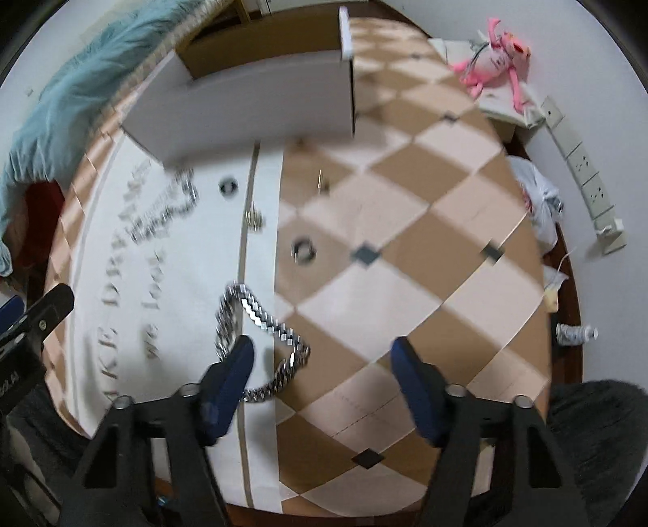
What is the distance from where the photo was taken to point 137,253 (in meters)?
0.17

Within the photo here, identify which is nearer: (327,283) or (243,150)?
(327,283)

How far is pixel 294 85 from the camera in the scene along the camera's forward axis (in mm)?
119

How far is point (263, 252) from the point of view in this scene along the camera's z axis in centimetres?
15.1

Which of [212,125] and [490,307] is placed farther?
[212,125]

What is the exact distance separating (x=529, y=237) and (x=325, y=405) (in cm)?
17.6

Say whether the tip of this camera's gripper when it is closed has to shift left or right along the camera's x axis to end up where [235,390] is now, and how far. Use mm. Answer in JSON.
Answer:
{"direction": "left", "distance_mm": 35}

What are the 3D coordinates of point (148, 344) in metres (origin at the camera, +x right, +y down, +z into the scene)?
(-0.129, 0.051, 0.147)

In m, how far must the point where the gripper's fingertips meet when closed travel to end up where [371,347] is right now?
0.03

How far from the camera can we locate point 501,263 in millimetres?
130

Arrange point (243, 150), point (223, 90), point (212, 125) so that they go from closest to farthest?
point (223, 90) → point (212, 125) → point (243, 150)

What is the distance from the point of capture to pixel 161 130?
0.463ft

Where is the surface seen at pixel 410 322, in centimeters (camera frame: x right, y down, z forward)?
(4.9, 2.6, 13.1)

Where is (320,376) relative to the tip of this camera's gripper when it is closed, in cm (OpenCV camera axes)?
(-0.2, 1.9, 0.1)

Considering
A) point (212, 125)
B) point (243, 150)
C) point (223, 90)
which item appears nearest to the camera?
point (223, 90)

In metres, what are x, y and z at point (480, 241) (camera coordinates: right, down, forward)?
(0.101, -0.022, 0.135)

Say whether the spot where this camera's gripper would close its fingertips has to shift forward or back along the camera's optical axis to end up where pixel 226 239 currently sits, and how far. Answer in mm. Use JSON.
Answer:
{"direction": "forward", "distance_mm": 28}

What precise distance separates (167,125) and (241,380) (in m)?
0.18

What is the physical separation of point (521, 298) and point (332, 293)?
0.407 feet

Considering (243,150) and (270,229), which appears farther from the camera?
(243,150)

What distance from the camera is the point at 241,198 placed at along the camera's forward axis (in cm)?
16.4

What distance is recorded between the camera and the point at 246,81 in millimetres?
113

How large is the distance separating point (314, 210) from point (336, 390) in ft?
0.35

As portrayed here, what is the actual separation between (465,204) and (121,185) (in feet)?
1.06

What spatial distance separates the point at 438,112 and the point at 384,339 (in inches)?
7.44

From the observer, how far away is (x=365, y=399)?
0.12 metres

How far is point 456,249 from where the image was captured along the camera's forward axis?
13.6cm
